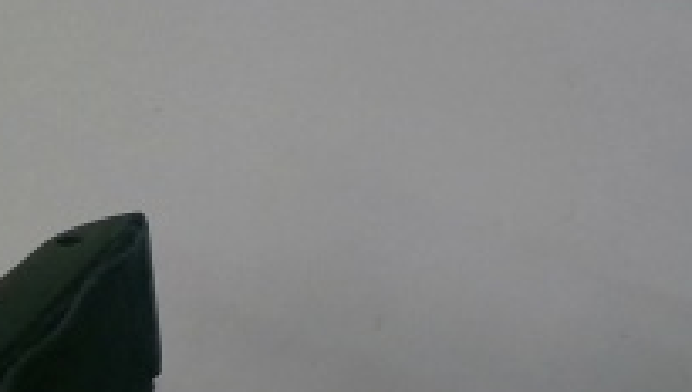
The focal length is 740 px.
Operator: Could you estimate how far the point at (65, 302) is from the camera? A rough figure will do. Reply in plain English.
Robot: Roughly 8 centimetres from the viewpoint.
Operator: dist the point at (65, 302) to the point at (467, 268)? A rough figure will do. Reply in plain English.
Robot: I get 9 centimetres.
Operator: How far into the scene is the point at (268, 285), counting from the camera? A rough figure will do. Reply in plain English.
Robot: Close to 15 centimetres.
Operator: i need the depth for the point at (129, 272)
A rough figure will do. Reply in plain English.
Robot: 9 centimetres, roughly.
